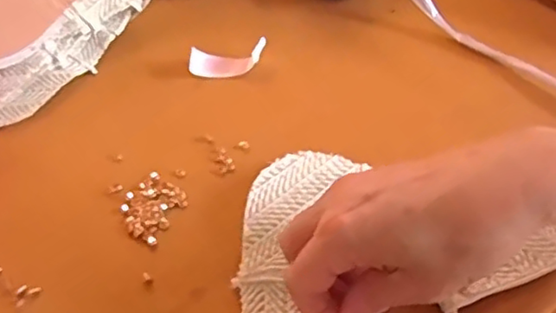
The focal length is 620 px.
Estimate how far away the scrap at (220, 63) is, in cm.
45.4
